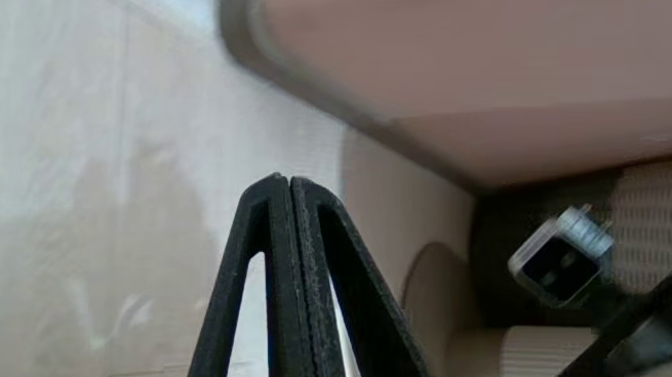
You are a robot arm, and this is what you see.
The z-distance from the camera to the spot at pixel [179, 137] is fifty-one centimetres.
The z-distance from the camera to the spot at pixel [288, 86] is sixty-six centimetres.
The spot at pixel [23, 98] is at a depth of thirty-eight centimetres.
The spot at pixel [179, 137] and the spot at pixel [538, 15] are thirty-one centimetres apart.
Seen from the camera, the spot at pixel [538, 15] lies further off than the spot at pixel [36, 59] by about nineteen centimetres.
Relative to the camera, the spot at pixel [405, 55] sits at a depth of sixty-four centimetres.
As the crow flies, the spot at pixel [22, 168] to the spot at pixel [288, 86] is thirty-two centimetres.
